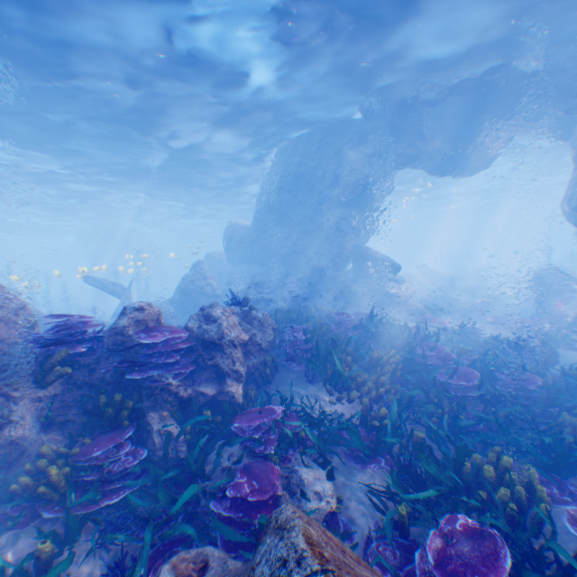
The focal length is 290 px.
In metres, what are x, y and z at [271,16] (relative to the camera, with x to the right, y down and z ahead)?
(-0.57, -9.27, 9.84)

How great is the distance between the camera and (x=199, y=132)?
1753 centimetres

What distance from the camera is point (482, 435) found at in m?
6.00

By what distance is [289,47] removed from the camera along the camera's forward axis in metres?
11.2

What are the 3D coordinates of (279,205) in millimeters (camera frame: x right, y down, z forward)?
(-606, -5899, 20406)

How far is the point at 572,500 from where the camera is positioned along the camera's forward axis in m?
4.79

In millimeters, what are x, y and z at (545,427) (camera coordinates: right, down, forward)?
(5635, 3050, 6316)

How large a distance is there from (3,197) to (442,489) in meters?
39.9

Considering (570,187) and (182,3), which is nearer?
(182,3)

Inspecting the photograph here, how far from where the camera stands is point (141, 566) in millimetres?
3875

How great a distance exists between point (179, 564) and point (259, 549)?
6.63ft

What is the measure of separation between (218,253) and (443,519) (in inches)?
1060

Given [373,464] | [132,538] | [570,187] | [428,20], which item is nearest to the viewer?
[132,538]

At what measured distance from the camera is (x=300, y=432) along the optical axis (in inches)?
223

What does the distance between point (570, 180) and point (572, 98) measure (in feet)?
18.5

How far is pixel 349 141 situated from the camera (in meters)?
17.0

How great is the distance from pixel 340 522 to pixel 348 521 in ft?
0.85

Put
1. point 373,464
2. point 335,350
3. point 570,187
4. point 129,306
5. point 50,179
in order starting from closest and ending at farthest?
point 373,464 → point 129,306 → point 335,350 → point 570,187 → point 50,179

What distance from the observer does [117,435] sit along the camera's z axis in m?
4.85

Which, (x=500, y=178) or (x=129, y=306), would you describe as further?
(x=500, y=178)

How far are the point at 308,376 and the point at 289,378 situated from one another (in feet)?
1.68

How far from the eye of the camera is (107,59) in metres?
11.3
